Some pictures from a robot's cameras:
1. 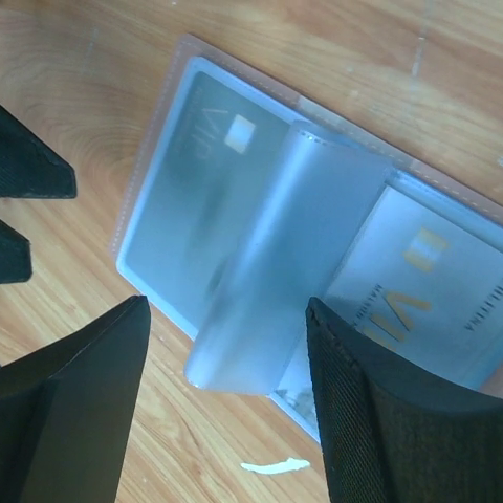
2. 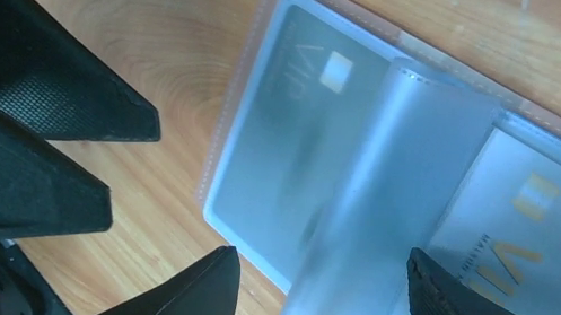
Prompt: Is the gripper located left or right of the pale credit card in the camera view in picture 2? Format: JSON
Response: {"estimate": "left"}

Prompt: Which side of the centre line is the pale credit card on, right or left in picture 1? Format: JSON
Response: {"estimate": "right"}

